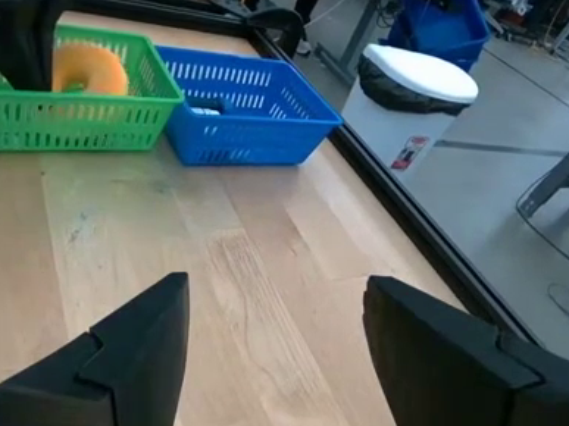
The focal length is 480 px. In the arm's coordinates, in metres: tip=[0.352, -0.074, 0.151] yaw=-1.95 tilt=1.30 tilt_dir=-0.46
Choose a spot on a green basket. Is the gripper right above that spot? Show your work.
Green basket: at (65, 106)
Spot straight below the gripper: below the image
Error right in the image ~ -0.105 m
Error up in the image ~ 0.234 m
Image right, in the arm's axes = (cos(yaw), sin(yaw)) = (cos(-1.95), sin(-1.95)) = (-0.370, -0.929)
Image up, in the arm's axes = (-sin(yaw), cos(yaw)) = (0.929, -0.370)
Move = error right * image right + error up * image up = -0.105 * (-0.370, -0.929) + 0.234 * (0.929, -0.370) = (0.256, 0.011) m
Goal = tip + move = (0.352, -0.074) + (0.256, 0.011) = (0.608, -0.063) m
Length of the move = sqrt(0.256**2 + 0.011**2) = 0.256 m
Lined up (within 0.02 m)? 0.256 >= 0.02, so no
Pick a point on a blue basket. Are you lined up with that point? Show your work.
Blue basket: at (249, 105)
Spot straight below the gripper: below the image
Error right in the image ~ 0.044 m
Error up in the image ~ 0.386 m
Image right, in the arm's axes = (cos(yaw), sin(yaw)) = (cos(-1.95), sin(-1.95)) = (-0.370, -0.929)
Image up, in the arm's axes = (-sin(yaw), cos(yaw)) = (0.929, -0.370)
Move = error right * image right + error up * image up = 0.044 * (-0.370, -0.929) + 0.386 * (0.929, -0.370) = (0.342, -0.184) m
Goal = tip + move = (0.352, -0.074) + (0.342, -0.184) = (0.694, -0.258) m
Length of the move = sqrt(0.342**2 + (-0.184)**2) = 0.388 m
Lined up (within 0.02 m)? 0.388 >= 0.02, so no
